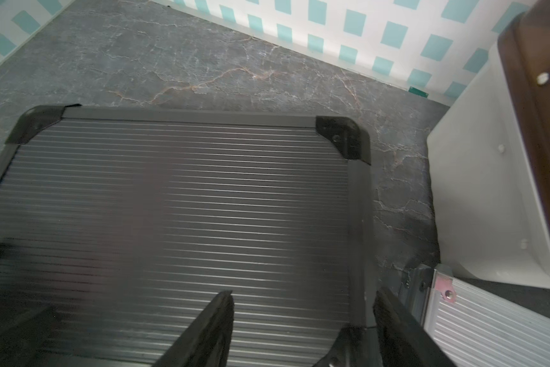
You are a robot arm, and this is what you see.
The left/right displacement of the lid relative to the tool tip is 14.9 cm to the right.
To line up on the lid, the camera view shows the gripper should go up.
